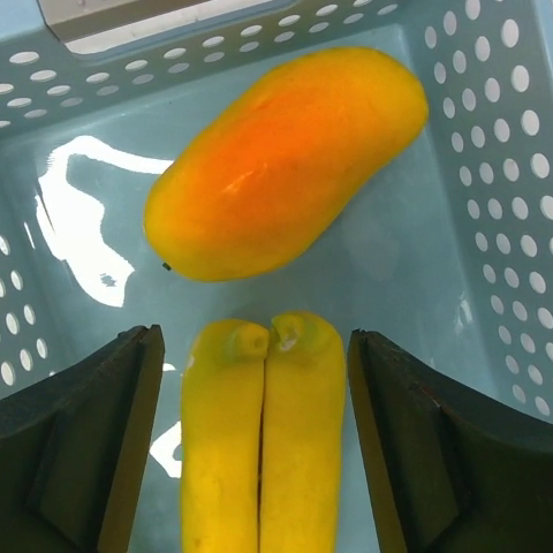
Out of the light blue basket at pixel (7, 138) and the orange-yellow mango at pixel (265, 177), the TCP is closer to the orange-yellow mango.
